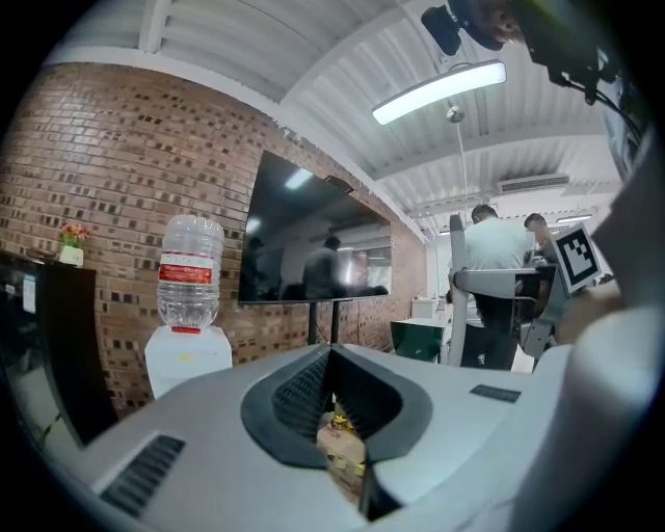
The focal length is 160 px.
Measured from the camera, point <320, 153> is 1.51m away.
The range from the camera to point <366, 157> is 2.17m.
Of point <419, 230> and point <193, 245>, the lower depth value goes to point <193, 245>.
